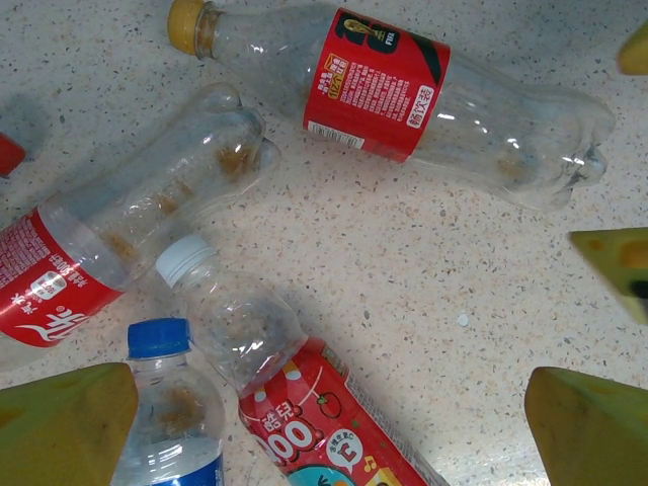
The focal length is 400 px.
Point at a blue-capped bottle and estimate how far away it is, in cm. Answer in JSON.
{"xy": [174, 444], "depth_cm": 18.4}
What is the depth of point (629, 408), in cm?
6.9
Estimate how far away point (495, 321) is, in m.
0.258
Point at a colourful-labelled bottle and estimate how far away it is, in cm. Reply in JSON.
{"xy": [307, 410], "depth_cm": 18.3}
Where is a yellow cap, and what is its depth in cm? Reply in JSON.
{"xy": [176, 30], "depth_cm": 22.0}
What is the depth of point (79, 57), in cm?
25.8
